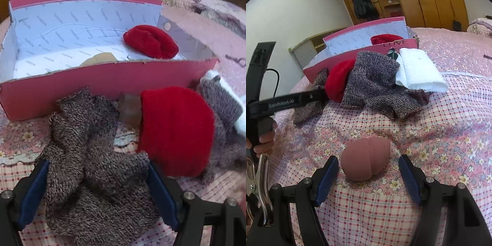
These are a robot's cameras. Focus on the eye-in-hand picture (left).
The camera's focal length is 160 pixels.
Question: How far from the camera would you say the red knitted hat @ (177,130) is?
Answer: approx. 119 mm

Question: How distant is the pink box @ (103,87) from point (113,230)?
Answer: approx. 115 mm

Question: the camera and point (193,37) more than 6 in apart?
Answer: yes

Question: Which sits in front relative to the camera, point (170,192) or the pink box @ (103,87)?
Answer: point (170,192)

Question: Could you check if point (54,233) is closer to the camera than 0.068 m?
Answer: no

